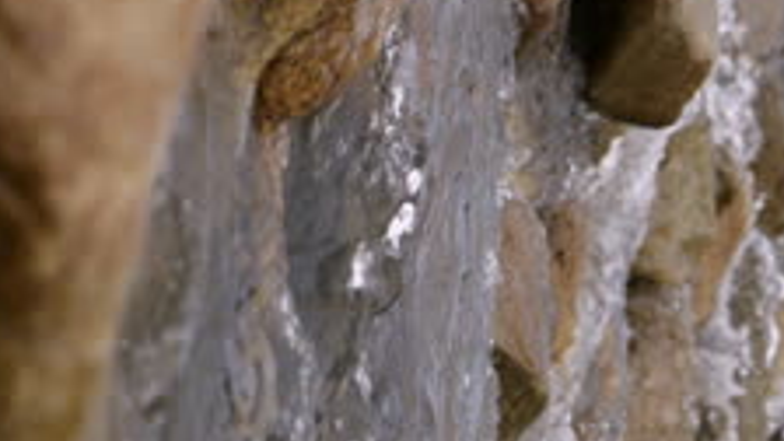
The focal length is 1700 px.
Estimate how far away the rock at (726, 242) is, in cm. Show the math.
Endpoints: (733, 161), (698, 326)
True span: about 20.8 cm
Span in pixels = sqrt((733 - 698)^2 + (326 - 161)^2) = 169 px
Distance = focal length * true span / span in pixels = 1700 * 20.8 / 169 = 209.2 cm
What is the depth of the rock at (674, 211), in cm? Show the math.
Endpoints: (706, 120), (663, 282)
True span: about 19.0 cm
Span in pixels = sqrt((706 - 663)^2 + (282 - 120)^2) = 168 px
Distance = focal length * true span / span in pixels = 1700 * 19.0 / 168 = 192.3 cm
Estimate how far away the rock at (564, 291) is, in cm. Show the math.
Endpoints: (561, 202), (570, 348)
True span: about 13.7 cm
Span in pixels = sqrt((570 - 561)^2 + (348 - 202)^2) = 146 px
Distance = focal length * true span / span in pixels = 1700 * 13.7 / 146 = 159.5 cm
